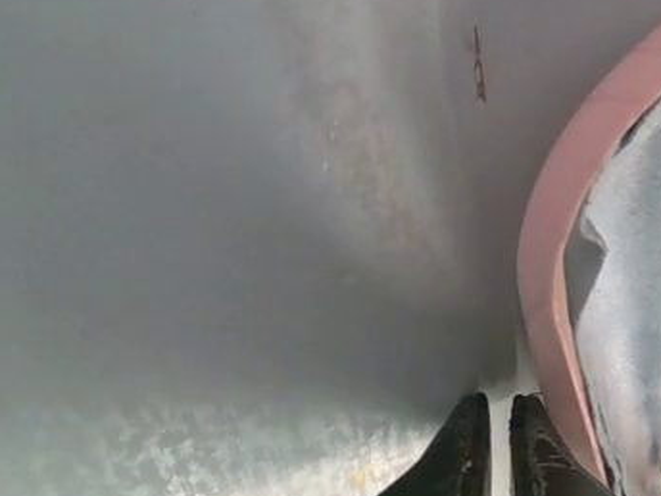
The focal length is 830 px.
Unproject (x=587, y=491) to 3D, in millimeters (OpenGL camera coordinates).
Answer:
(30, -29, -92)

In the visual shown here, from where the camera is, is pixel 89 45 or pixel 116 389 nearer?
pixel 89 45

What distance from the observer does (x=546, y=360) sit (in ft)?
0.380

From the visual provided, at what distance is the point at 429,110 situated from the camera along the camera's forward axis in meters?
0.109

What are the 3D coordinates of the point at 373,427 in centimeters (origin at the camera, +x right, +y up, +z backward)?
(0.8, -3.0, -13.9)

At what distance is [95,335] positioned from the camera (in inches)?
4.23

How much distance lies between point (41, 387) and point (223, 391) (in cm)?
2.4

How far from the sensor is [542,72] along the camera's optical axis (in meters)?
0.113

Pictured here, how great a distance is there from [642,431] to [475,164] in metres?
0.068

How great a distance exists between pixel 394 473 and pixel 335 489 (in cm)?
1.2

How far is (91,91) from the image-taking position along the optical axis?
0.301 ft

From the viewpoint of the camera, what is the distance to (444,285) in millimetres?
127

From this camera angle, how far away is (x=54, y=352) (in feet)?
0.350

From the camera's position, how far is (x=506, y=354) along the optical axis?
143 mm

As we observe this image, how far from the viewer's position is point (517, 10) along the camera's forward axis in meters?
0.106

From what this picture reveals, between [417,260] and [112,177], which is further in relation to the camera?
[417,260]

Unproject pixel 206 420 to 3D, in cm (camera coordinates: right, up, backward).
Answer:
(-1.7, -2.5, -12.2)

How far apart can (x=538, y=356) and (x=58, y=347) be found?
0.205 feet

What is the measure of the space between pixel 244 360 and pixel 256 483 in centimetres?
2.6

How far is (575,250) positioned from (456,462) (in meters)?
0.034
